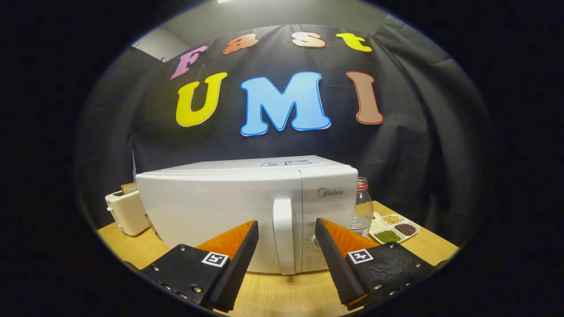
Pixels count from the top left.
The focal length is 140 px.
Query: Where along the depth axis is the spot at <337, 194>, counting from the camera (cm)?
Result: approx. 15.8 centimetres
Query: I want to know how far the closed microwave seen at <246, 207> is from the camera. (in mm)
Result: approx. 158 millimetres
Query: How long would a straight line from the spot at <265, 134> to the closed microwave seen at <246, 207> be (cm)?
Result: approx. 41.2 centimetres
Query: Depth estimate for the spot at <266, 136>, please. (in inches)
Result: approx. 20.6 inches
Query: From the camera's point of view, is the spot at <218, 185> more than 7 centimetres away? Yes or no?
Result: yes
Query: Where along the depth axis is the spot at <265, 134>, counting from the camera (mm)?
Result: approx. 523 millimetres
